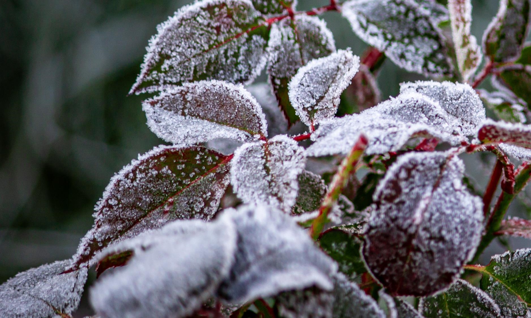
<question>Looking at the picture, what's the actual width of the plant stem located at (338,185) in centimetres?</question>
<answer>0.3 centimetres</answer>
